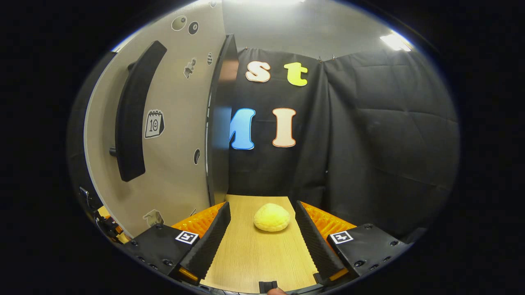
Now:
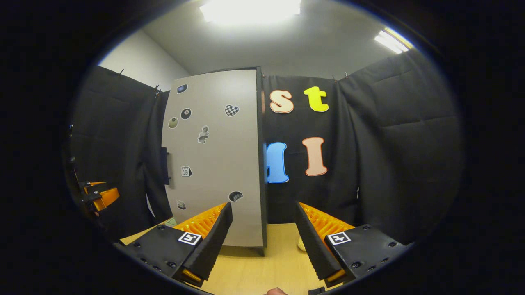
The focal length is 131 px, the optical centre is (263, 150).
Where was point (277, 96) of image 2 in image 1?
[255, 66]
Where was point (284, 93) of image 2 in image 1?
[263, 64]
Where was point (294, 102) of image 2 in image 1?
[271, 73]
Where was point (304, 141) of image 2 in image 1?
[275, 111]
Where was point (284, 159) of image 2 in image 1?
[251, 126]
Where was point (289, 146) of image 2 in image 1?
[258, 114]
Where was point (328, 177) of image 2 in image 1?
[296, 151]
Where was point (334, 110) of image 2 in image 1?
[312, 86]
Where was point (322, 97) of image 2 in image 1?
[302, 73]
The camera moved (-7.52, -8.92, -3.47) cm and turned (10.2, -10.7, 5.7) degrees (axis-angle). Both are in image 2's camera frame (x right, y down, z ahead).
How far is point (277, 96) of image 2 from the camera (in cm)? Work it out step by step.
Same point in image 1: (255, 66)
Lens distortion: too large to triangulate
Depth ≈ 95.7 cm
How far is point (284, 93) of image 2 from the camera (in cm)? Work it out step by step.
Same point in image 1: (263, 64)
Lens distortion: too large to triangulate
Depth ≈ 96.2 cm
